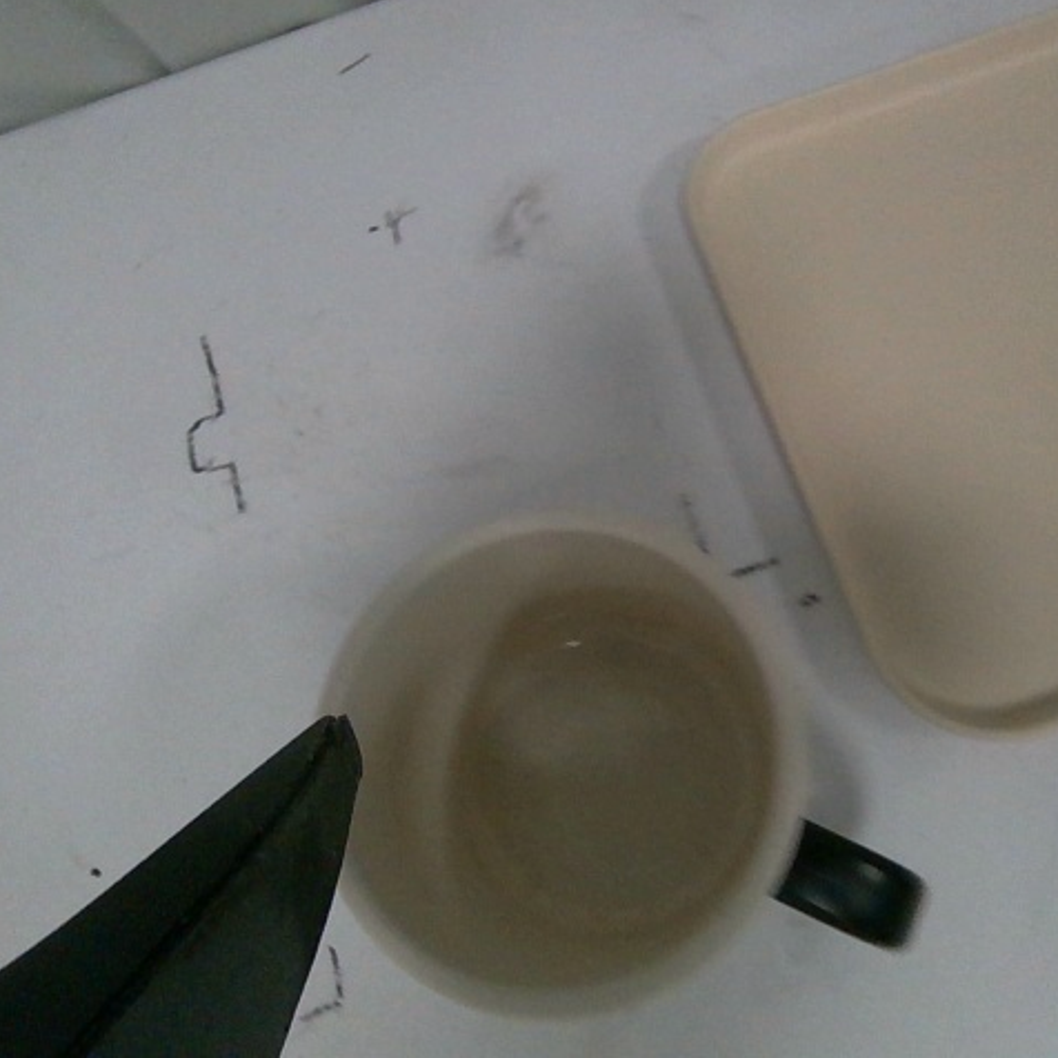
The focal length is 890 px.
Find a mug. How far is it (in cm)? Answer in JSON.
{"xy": [579, 759], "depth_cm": 24.9}
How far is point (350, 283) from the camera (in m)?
0.313
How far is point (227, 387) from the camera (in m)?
0.305
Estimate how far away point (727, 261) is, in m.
0.295
